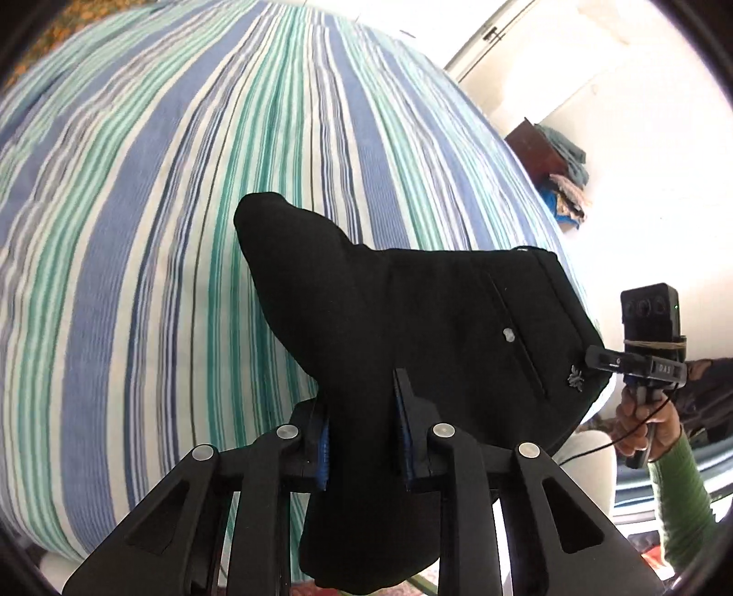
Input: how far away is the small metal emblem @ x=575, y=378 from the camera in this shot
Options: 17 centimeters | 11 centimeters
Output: 17 centimeters
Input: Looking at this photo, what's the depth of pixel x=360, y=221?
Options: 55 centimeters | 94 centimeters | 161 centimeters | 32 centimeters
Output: 32 centimeters
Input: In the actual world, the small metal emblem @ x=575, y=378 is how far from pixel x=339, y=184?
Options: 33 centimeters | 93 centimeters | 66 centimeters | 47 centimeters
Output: 33 centimeters
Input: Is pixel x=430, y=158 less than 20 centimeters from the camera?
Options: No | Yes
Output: No
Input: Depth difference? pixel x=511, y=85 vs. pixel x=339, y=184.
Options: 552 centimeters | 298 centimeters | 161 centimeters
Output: 161 centimeters
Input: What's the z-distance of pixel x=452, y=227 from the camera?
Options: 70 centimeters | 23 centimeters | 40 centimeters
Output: 40 centimeters
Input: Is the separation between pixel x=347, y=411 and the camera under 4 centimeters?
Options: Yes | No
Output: No
